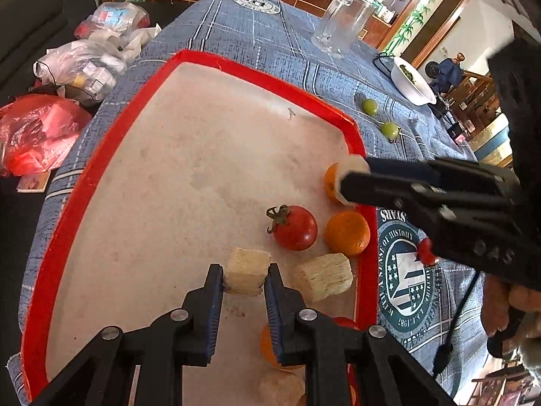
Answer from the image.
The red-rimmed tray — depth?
109mm
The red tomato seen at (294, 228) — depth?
143mm
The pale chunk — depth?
108mm
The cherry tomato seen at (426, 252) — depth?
196mm
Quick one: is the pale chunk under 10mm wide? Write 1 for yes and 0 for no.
0
